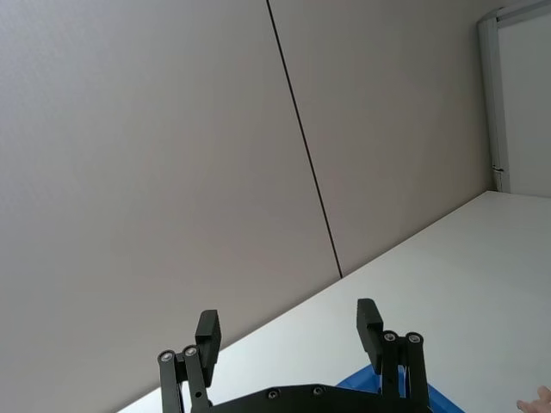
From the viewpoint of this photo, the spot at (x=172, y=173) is 44.5 cm away.
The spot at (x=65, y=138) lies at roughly 38.4 cm from the camera.
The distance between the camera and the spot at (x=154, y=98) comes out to 42.4 cm.
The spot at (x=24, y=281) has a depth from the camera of 37.6 cm.
